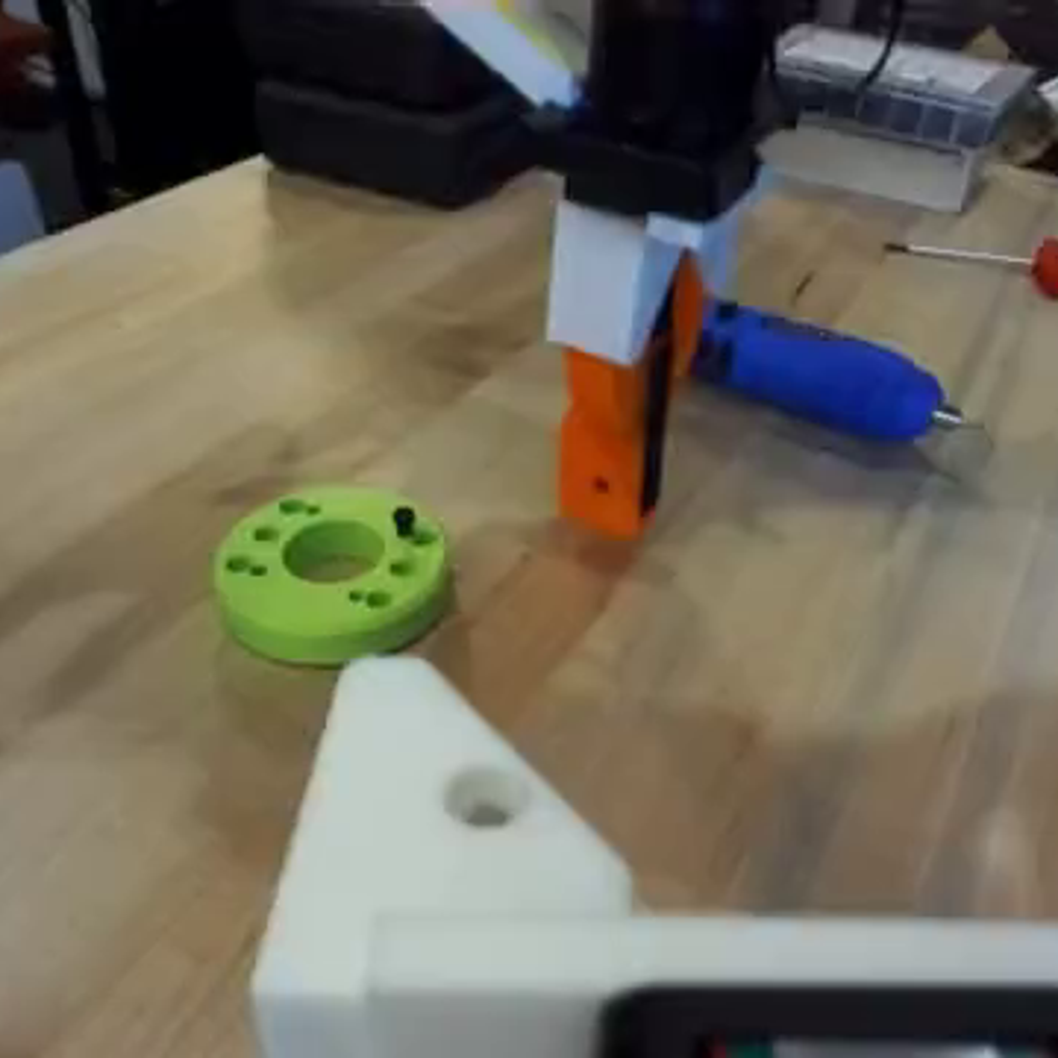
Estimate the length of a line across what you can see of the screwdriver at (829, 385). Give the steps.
Real size ≈ 4.3 cm
Edge pixels: (819, 421), (844, 337)
Apparent size = √((844 − 819)² + (421 − 337)²) = 88 px
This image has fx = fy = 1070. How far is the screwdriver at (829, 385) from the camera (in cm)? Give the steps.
Distance from the camera = focal length × real size ÷ apparent size = 1070 × 4.3 ÷ 88 = 52.3 cm
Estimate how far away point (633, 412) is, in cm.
41.0
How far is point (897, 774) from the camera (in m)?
0.369
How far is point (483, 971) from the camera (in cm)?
9.9
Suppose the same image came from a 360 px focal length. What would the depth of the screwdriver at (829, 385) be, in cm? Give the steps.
Distance from the camera = focal length × real size ÷ apparent size = 360 × 4.3 ÷ 88 = 17.6 cm
